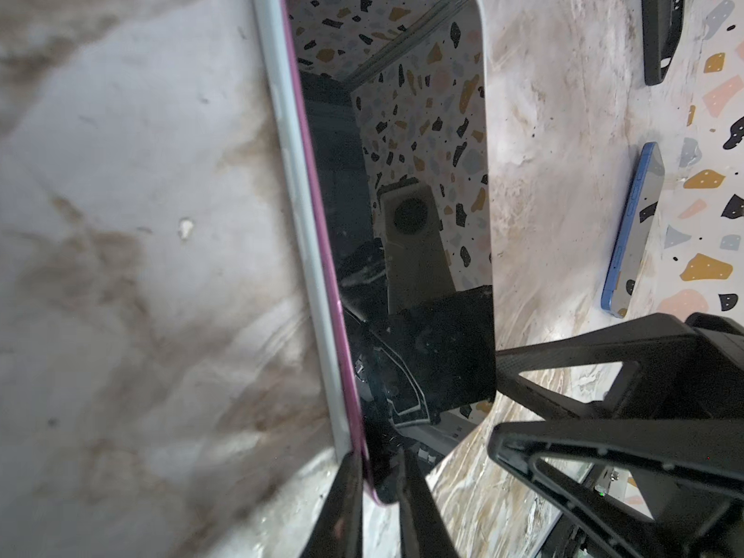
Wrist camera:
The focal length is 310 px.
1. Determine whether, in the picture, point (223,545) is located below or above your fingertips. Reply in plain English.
In the picture, point (223,545) is below the fingertips.
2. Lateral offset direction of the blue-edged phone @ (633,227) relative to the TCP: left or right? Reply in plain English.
The blue-edged phone @ (633,227) is positioned to the gripper's right.
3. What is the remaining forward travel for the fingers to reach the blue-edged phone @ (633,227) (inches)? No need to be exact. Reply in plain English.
To be level with the blue-edged phone @ (633,227), the gripper must still advance 8 in.
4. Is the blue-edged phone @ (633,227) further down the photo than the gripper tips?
No.
